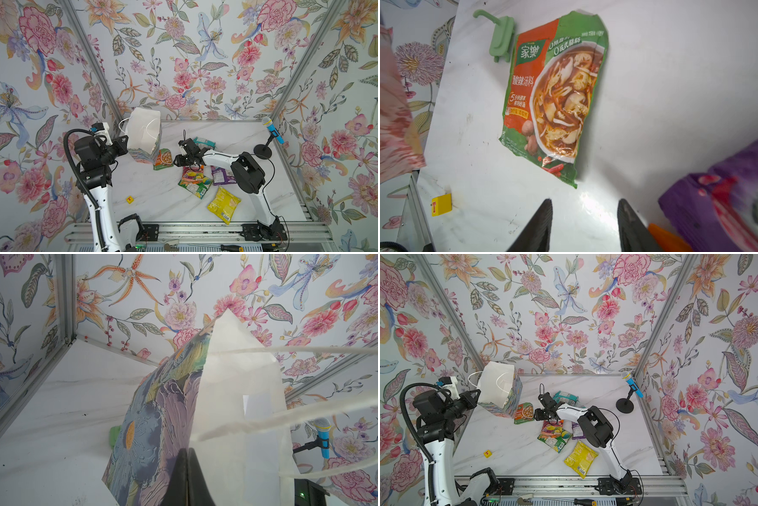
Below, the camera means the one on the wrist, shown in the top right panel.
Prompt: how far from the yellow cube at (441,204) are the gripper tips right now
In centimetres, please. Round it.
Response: ~31 cm

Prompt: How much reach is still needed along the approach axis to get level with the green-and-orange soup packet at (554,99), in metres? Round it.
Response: ~0.07 m

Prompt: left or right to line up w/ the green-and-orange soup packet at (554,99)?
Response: left

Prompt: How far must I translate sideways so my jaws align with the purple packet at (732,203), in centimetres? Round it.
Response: right by 7 cm

